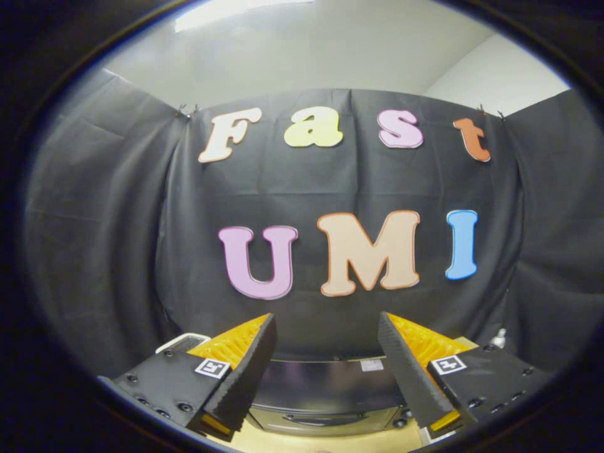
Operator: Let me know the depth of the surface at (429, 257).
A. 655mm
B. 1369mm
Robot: A
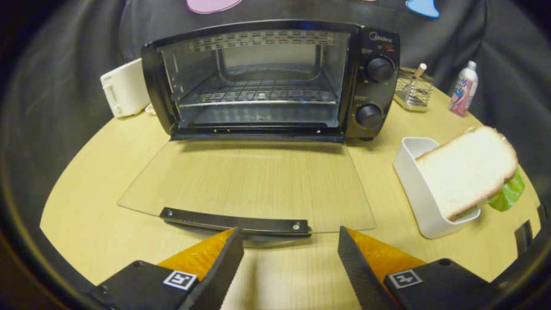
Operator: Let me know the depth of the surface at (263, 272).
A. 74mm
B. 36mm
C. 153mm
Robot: C
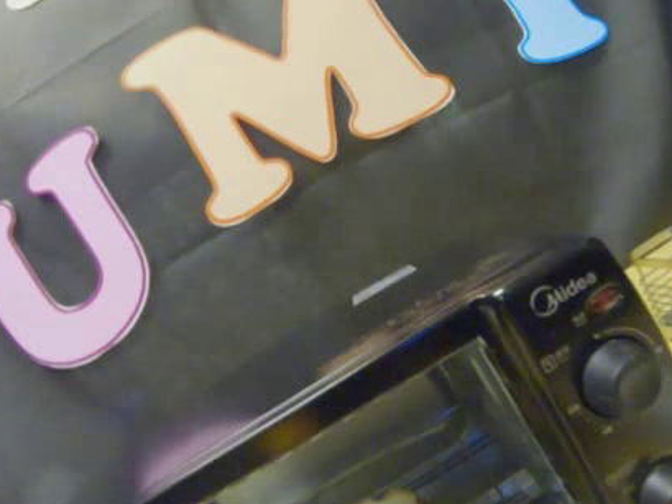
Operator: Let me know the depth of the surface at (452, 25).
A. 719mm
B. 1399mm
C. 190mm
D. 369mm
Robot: A
